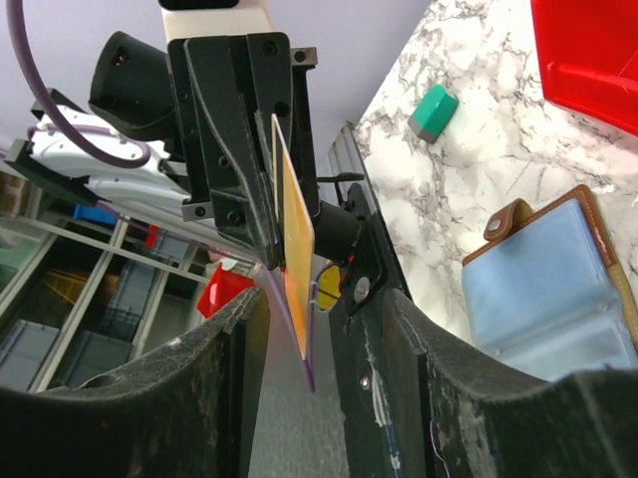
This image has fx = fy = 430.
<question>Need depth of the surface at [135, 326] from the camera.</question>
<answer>~2.370 m</answer>
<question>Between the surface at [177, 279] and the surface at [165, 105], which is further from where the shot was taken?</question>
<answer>the surface at [177, 279]</answer>
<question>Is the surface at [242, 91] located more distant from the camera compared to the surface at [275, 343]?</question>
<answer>nope</answer>
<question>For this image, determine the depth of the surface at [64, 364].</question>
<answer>~2.114 m</answer>
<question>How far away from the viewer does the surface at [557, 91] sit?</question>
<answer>~0.254 m</answer>
